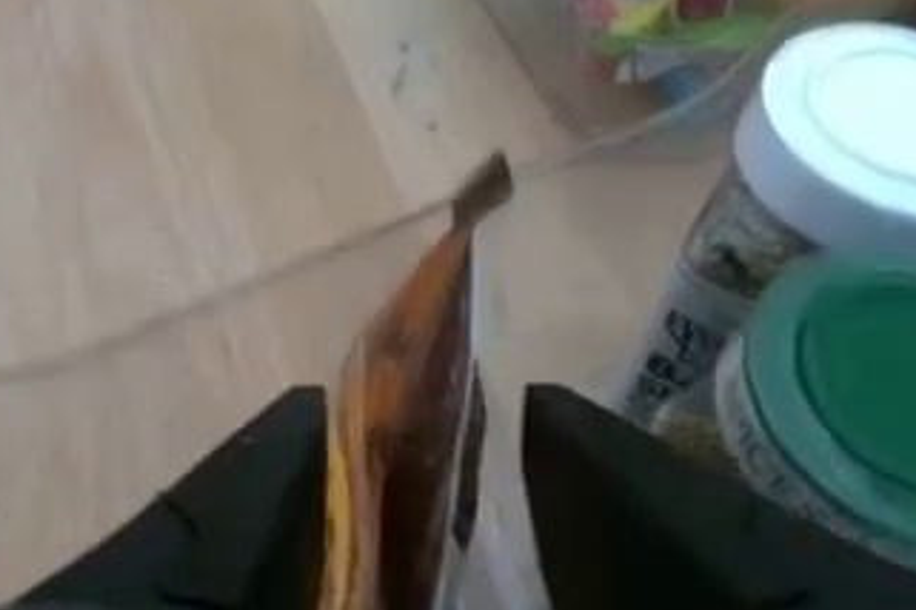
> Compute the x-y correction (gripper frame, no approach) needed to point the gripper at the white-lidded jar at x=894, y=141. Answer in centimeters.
You'd move 7.7cm to the right and 2.3cm up.
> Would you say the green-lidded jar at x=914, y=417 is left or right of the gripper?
It's right for the green-lidded jar at x=914, y=417.
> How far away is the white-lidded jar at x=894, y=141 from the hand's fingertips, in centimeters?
Roughly 9.2cm.
